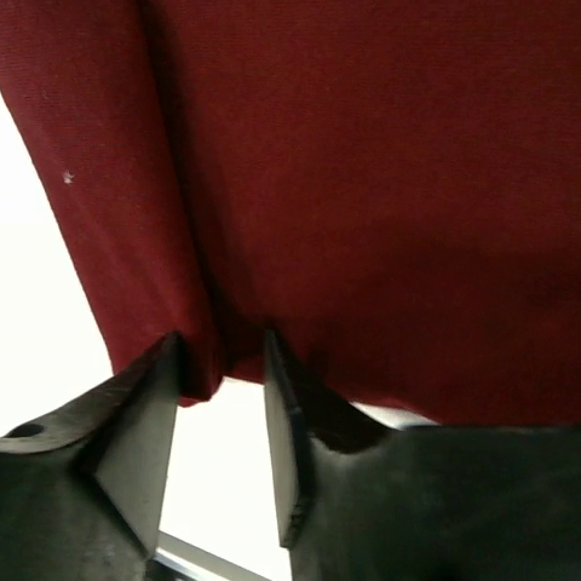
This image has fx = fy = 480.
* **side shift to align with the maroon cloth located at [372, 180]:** Right 4 cm
